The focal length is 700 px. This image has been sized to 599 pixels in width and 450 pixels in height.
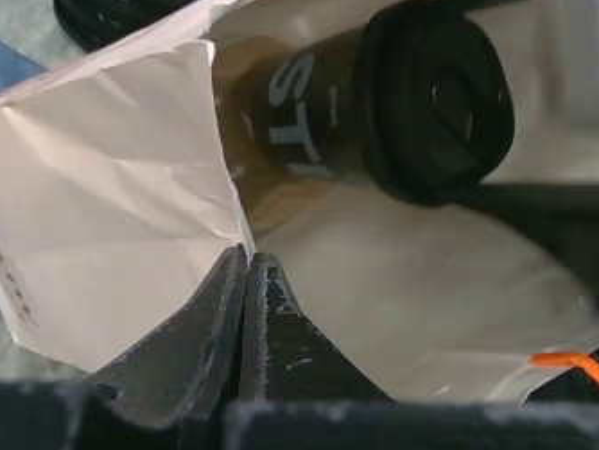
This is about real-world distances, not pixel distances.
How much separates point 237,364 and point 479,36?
233 millimetres

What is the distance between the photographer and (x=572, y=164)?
282 millimetres

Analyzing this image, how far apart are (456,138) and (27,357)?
24.5cm

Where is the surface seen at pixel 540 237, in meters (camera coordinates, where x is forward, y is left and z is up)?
(0.234, -0.080, -0.004)

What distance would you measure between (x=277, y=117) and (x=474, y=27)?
98 mm

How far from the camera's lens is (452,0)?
266mm

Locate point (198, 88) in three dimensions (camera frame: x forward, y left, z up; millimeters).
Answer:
(145, 21, 29)

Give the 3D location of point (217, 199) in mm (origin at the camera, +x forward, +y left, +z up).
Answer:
(159, 19, 6)

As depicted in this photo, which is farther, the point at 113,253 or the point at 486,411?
the point at 113,253

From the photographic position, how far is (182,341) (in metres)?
0.095

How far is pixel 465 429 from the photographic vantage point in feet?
0.110

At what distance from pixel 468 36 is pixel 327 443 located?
0.892 feet

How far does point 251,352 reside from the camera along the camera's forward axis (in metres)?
0.092

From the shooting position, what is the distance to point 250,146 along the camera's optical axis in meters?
0.356

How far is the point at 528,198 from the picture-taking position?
0.242 meters

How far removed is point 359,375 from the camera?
85mm

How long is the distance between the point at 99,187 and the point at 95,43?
0.913 feet

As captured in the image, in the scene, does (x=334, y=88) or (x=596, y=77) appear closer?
(x=596, y=77)

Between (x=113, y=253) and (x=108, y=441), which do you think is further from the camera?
(x=113, y=253)

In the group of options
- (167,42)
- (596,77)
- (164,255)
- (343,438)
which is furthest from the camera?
(164,255)

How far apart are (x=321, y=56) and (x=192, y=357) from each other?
8.81 inches

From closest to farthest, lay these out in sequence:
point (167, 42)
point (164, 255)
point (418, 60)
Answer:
1. point (167, 42)
2. point (164, 255)
3. point (418, 60)

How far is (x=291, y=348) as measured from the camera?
0.093 meters
